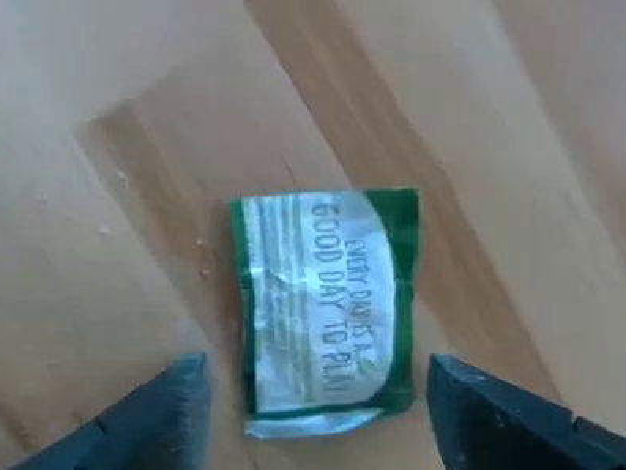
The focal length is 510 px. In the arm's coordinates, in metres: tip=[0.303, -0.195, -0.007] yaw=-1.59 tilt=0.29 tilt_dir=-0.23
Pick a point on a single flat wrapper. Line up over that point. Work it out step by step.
Single flat wrapper: pixel (327, 309)
Spot straight below the gripper: (326, 371)
Error right in the image ≈ 0.000 m
Error up in the image ≈ 0.013 m
Image right, in the arm's axes = (cos(yaw), sin(yaw)) = (cos(-1.59), sin(-1.59)) = (-0.019, -1.000)
Image up, in the arm's axes = (-sin(yaw), cos(yaw)) = (1.000, -0.019)
Move = error right × image right + error up × image up = 0.000 × (-0.019, -1.000) + 0.013 × (1.000, -0.019) = (0.013, 0.000) m
Goal = tip + move = (0.303, -0.195) + (0.013, 0.000) = (0.316, -0.195) m
Length of the move = √(0.013² + 0.000²) = 0.013 m
Lined up already (within 0.02 m)? 0.013 < 0.02, so yes
